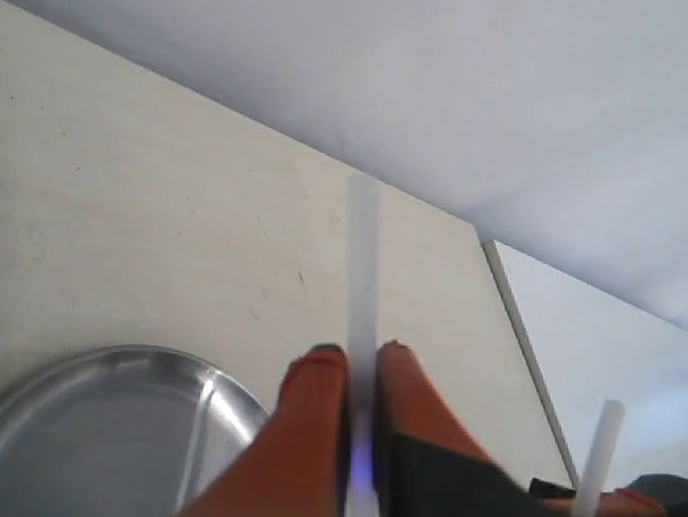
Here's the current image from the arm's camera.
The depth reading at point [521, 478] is 0.749 m.
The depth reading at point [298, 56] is 0.671 m.
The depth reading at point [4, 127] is 0.434 m.
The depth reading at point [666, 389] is 1.299 m.
